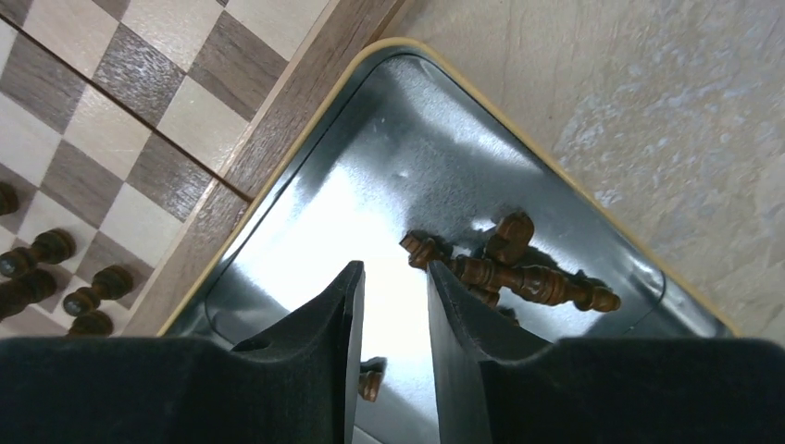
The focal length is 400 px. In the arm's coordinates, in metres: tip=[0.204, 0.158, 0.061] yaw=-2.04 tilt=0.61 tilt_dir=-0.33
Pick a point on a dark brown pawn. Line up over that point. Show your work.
Dark brown pawn: at (113, 281)
Spot straight below the gripper: (405, 234)
Offset right in the image ≈ -0.134 m
Offset up in the image ≈ -0.019 m
Image right, in the arm's axes = (cos(yaw), sin(yaw)) = (cos(-2.04), sin(-2.04)) = (-0.452, -0.892)
Image up, in the arm's axes = (-sin(yaw), cos(yaw)) = (0.892, -0.452)
Move = offset right × image right + offset up × image up = -0.134 × (-0.452, -0.892) + (-0.019) × (0.892, -0.452) = (0.044, 0.128) m
Target = tip + move = (0.204, 0.158) + (0.044, 0.128) = (0.248, 0.286) m
Length of the move = √(0.044² + 0.128²) = 0.135 m
Lined up before moving (within 0.02 m)? 0.135 ≥ 0.02, so no
